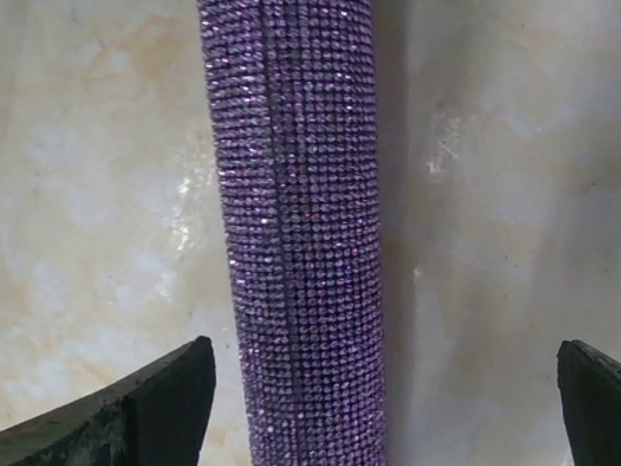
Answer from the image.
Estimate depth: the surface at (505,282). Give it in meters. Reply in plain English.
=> Looking through the camera, the surface at (505,282) is about 0.163 m away.
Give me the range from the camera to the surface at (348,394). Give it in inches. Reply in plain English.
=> The distance between the lens and the surface at (348,394) is 5.9 in.
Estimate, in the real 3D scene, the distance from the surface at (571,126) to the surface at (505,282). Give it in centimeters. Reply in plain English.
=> The distance of the surface at (571,126) from the surface at (505,282) is about 4.6 cm.
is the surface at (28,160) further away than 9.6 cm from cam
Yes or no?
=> yes
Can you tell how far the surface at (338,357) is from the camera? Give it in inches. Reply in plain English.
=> In this image, the depth of the surface at (338,357) is roughly 5.8 in.
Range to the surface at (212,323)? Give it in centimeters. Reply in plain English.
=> Looking through the camera, the surface at (212,323) is about 19.8 cm away.
